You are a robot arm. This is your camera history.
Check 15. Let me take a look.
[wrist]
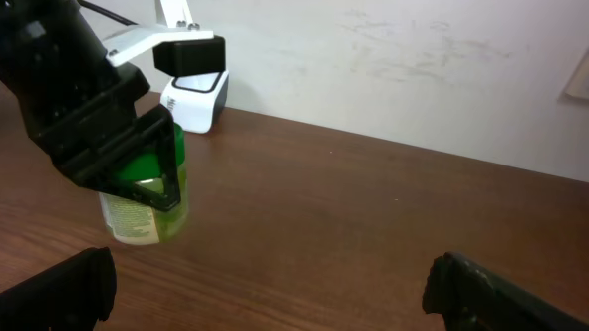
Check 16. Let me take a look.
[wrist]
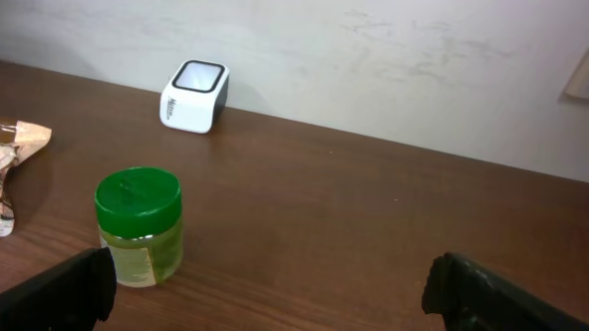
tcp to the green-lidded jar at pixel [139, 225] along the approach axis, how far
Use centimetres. 12.3 cm
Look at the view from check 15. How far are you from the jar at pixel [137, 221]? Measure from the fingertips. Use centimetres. 17.7 cm
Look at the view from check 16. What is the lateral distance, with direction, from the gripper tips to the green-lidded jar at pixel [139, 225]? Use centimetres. 9.6 cm left
